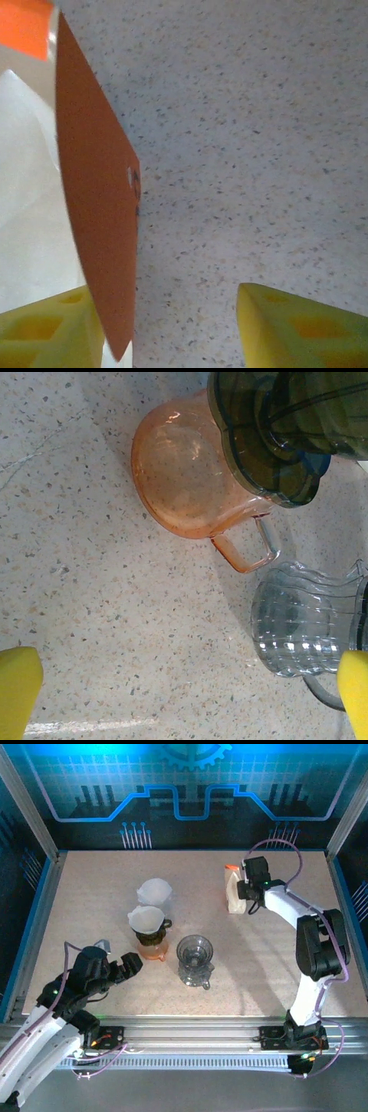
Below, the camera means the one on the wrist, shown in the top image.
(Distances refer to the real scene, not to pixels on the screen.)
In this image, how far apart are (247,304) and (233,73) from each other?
0.630ft

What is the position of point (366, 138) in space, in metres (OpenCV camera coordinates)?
(0.140, -0.035, 0.237)

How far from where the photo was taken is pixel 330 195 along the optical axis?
218 millimetres

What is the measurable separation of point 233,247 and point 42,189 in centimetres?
12.8

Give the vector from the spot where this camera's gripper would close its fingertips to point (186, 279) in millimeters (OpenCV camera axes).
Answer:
(5, 24, 94)

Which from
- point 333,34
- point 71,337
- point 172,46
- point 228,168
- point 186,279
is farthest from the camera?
point 333,34

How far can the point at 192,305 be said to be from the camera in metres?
0.183

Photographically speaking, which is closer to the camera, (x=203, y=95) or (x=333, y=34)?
(x=203, y=95)

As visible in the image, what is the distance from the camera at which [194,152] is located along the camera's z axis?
0.210 m

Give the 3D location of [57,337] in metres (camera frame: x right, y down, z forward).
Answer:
(-0.026, 0.032, 0.060)

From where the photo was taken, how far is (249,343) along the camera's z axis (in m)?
0.081

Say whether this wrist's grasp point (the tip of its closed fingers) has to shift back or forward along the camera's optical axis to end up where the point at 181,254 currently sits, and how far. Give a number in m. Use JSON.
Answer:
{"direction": "forward", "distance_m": 0.097}

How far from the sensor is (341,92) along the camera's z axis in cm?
24.5

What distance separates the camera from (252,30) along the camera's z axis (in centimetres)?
24.7

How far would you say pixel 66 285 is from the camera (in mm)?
174

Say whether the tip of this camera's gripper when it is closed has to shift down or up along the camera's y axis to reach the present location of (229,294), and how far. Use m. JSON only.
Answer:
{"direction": "down", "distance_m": 0.034}

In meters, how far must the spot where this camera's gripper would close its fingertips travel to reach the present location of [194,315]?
0.100

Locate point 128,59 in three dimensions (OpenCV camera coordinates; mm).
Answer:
(-41, -93, 222)

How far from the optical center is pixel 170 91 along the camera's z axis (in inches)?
8.66

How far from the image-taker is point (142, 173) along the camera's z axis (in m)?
0.200

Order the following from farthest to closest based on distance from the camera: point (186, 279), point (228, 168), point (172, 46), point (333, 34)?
point (333, 34) → point (172, 46) → point (228, 168) → point (186, 279)

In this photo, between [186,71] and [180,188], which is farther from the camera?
[186,71]

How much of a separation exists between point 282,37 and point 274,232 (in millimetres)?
162

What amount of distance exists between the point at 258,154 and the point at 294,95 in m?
0.061

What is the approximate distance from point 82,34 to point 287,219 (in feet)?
0.657

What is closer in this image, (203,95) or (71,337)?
(71,337)

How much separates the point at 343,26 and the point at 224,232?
211 mm
